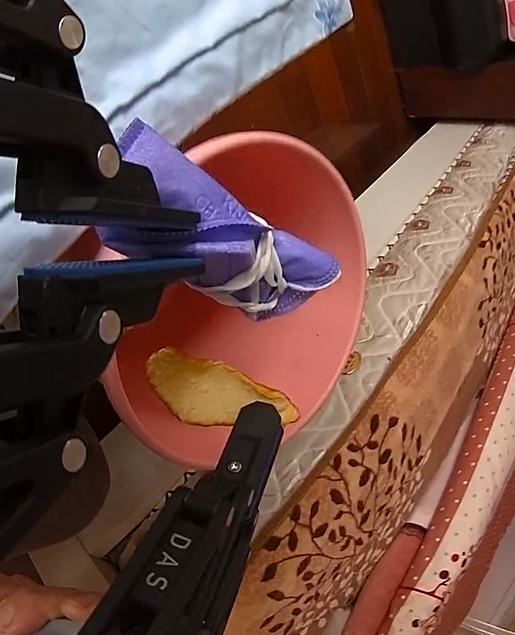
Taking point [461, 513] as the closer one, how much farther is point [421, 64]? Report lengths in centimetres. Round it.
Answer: Point [421, 64] sits deeper in the scene than point [461, 513], by 45 centimeters.
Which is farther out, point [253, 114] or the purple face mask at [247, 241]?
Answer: Of point [253, 114] and the purple face mask at [247, 241], the camera is farther from point [253, 114].
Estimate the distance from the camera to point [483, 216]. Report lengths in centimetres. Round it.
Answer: The picture puts point [483, 216] at a depth of 78 centimeters.
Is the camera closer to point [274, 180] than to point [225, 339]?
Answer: yes
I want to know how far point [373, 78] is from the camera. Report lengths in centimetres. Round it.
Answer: Relative to the camera, point [373, 78] sits at a depth of 109 centimeters.
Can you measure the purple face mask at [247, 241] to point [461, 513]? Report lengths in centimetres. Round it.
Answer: The distance of the purple face mask at [247, 241] from point [461, 513] is about 69 centimeters.
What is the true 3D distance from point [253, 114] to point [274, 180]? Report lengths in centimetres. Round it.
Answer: Measured point to point, point [253, 114] and point [274, 180] are 67 centimeters apart.
